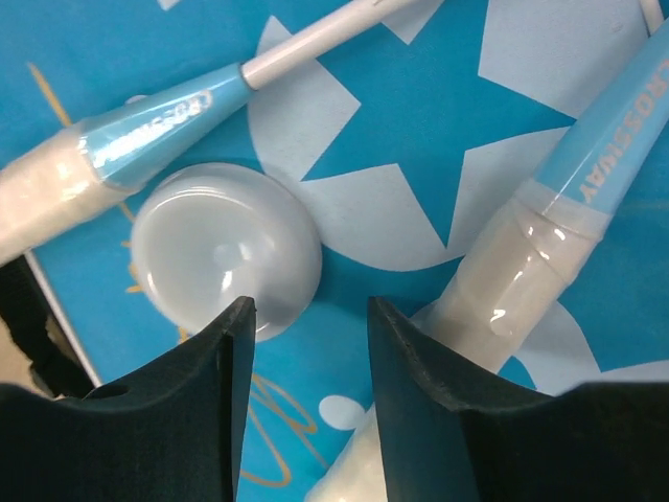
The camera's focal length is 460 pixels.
**Question:** What's the camera depth reading for the point at <499, 341> in m? Just the number.
**Answer:** 0.129

**Question:** What depth would a depth sensor at the camera report for the point at <386, 126> in m? Just the number.
**Answer:** 0.127

**Question:** The point at <32, 336> or the point at <466, 67>: which one is farther away from the camera?
**Answer:** point at <32, 336>

**Question:** Distance between the point at <32, 336> and the point at <392, 140> please
Give it in m. Just the number.
**Answer:** 0.173

**Question:** Let me know whether the point at <14, 358> is farther from the camera than 0.1 metres. (yes/no)
**Answer:** Yes.

**Question:** How far away from the viewer does the point at <130, 377> sit in m? Just the number.
**Answer:** 0.082

